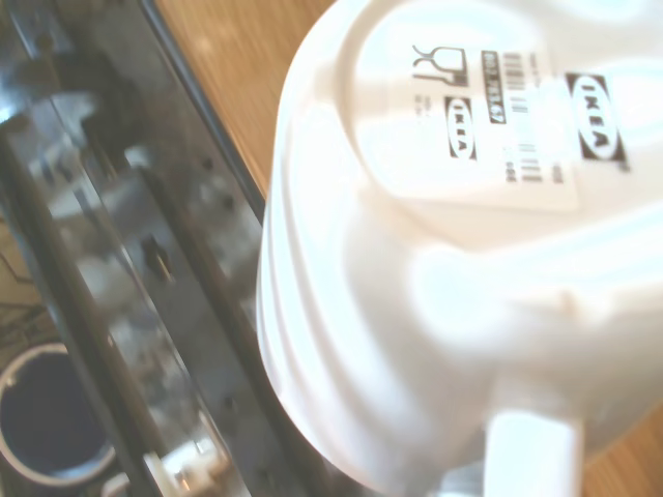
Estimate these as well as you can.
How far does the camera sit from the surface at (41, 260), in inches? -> 11 in
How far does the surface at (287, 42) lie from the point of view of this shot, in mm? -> 206 mm
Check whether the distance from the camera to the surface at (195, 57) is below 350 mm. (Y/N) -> Y
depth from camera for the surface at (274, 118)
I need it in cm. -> 20 cm
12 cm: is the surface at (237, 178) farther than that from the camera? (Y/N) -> Y
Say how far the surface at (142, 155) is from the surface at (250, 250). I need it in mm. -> 66 mm
